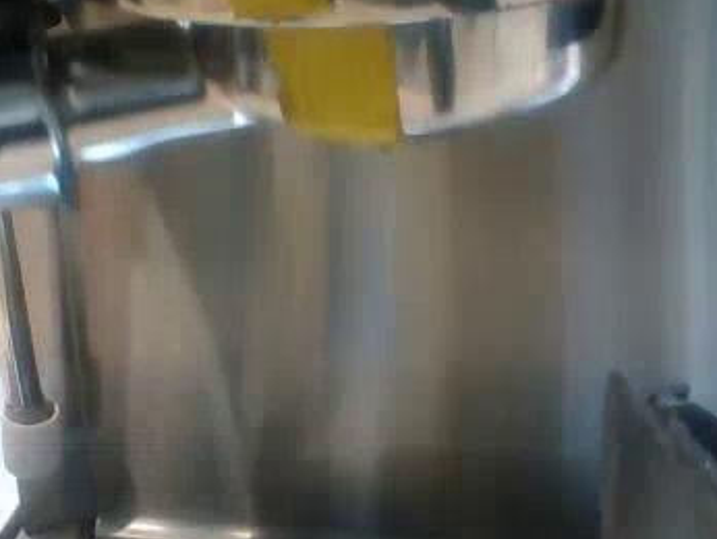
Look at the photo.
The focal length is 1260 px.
Input: Need depth of the spot at (x=417, y=430) from the camera. Use a full sentence.
Output: The image puts the spot at (x=417, y=430) at a depth of 26.1 cm.
Input: Which one is closer to the lens, the spot at (x=326, y=450) or the spot at (x=21, y=69), in this image? Use a full sentence.
Output: Comparing the spot at (x=326, y=450) and the spot at (x=21, y=69), the smaller distance from the camera belongs to the spot at (x=21, y=69).
Input: Now find how far the machine located at (x=305, y=332) is from the spot at (x=90, y=183). Use a full sentence.
Output: The vector from the spot at (x=90, y=183) to the machine located at (x=305, y=332) has a length of 5.2 cm.
Input: What distance is the machine located at (x=305, y=332) from the camera at? Use a full sentence.
Output: The machine located at (x=305, y=332) sits 25.5 cm from the camera.
Input: How much distance separates the camera from the spot at (x=382, y=332)? Use a full sentence.
Output: The z-distance from the camera to the spot at (x=382, y=332) is 25.1 cm.
Input: I want to know how far the spot at (x=579, y=508) is from the camera. Use a full sentence.
Output: Looking through the camera, the spot at (x=579, y=508) is about 26.2 cm away.
Input: What's the distance to the spot at (x=90, y=183) from the camera position? Use a full sentence.
Output: Along the camera's viewing axis, the spot at (x=90, y=183) is 24.7 cm out.
